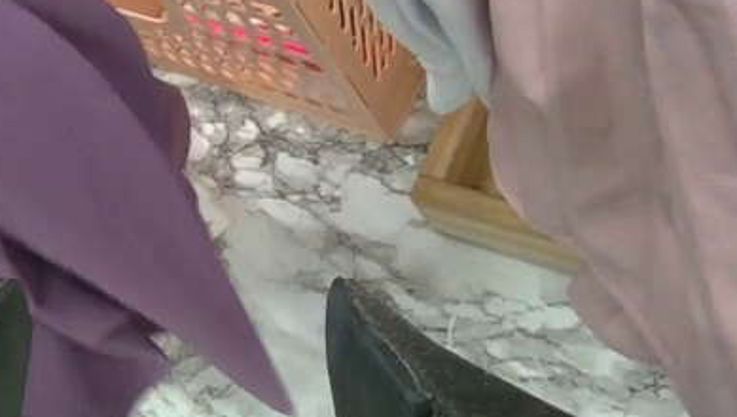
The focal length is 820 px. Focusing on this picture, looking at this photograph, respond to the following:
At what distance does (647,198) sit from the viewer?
23.6 cm

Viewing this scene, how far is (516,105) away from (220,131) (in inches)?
15.63

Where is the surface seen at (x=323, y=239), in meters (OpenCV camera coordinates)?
(-0.033, 0.021, 0.564)

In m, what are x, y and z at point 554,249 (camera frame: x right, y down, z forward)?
(0.098, 0.022, 0.478)

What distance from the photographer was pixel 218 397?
0.545m

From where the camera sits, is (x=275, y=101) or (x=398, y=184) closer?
(x=398, y=184)

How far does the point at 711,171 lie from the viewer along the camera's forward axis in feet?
0.515

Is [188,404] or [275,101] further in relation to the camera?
[275,101]

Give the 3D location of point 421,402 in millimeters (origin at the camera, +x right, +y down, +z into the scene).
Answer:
(5, 21, 90)

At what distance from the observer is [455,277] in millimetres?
524

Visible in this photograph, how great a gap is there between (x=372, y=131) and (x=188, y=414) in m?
0.229

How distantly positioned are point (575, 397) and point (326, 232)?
185mm

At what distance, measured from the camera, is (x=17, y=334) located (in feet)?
0.430

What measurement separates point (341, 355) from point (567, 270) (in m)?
0.383

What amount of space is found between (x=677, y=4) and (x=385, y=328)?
0.073m

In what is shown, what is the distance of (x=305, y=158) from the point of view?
23.37 inches

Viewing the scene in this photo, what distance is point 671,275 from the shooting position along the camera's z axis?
0.781 ft

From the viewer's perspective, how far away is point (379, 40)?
51.8 cm

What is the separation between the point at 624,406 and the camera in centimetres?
46.9

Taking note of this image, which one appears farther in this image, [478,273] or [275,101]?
[275,101]
